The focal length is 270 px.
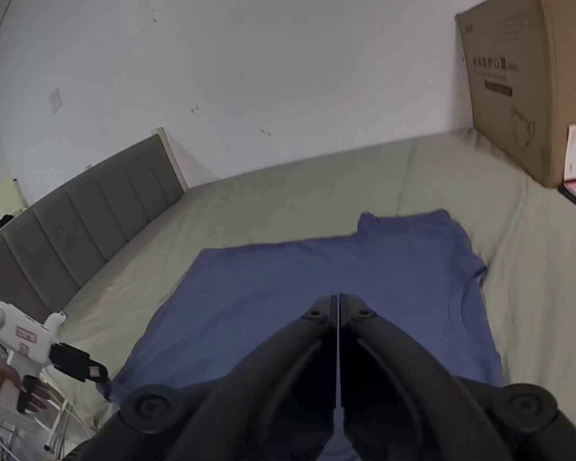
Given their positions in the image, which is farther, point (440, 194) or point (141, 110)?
point (141, 110)

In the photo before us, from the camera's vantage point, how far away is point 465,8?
0.608 meters

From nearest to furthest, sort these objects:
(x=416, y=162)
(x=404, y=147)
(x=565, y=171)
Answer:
(x=565, y=171)
(x=416, y=162)
(x=404, y=147)

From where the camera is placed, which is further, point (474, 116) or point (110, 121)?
point (110, 121)

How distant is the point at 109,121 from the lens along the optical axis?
1400 mm

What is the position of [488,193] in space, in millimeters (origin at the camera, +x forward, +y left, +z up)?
(494, -465, 72)

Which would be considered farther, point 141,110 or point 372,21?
point 141,110

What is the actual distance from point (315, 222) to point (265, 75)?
2.468 ft

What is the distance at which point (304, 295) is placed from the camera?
47.3 cm

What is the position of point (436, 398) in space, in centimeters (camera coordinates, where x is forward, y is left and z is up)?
(4.9, -3.2, -4.2)

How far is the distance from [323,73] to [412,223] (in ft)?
2.533

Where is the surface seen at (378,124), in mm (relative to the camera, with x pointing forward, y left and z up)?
(1009, -377, 444)

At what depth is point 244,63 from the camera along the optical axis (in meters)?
1.009

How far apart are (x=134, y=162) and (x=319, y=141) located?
892 millimetres

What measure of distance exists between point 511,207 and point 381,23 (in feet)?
2.783

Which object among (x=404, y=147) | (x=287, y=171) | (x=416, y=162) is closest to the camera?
(x=416, y=162)

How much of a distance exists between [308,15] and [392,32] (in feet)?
1.148

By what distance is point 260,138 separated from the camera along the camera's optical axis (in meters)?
1.198

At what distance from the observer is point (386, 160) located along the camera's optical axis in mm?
858

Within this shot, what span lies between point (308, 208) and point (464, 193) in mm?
424

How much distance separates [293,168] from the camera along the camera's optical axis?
3.663ft

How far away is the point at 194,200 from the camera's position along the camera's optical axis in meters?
1.223

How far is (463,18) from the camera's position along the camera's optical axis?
597mm
